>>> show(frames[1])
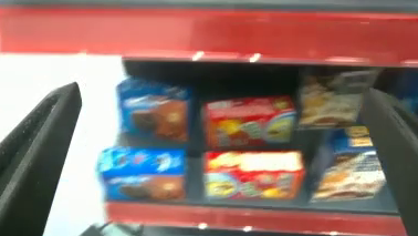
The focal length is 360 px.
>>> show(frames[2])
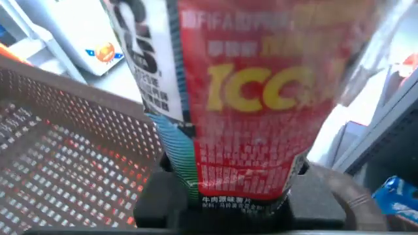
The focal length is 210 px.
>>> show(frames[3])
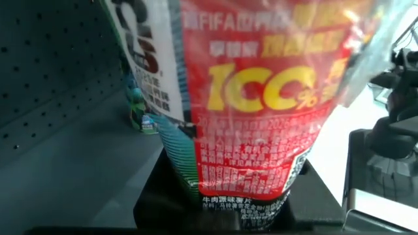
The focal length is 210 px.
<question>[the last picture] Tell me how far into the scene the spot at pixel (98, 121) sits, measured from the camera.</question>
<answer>34.9 cm</answer>
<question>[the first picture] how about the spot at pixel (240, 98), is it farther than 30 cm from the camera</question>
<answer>Yes</answer>
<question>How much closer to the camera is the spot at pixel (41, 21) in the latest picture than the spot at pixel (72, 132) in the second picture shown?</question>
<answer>4.7 cm</answer>
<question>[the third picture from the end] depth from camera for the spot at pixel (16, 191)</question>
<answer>8.0 cm</answer>
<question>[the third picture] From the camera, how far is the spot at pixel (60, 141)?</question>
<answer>31.0 cm</answer>
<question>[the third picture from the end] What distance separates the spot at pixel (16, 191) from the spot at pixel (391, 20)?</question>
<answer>27.5 cm</answer>
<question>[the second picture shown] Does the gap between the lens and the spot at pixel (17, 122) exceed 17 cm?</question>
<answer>Yes</answer>
